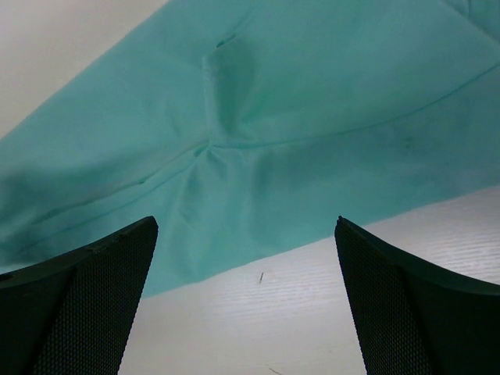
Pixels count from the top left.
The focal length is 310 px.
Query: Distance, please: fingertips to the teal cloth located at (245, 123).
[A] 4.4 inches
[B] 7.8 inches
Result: A
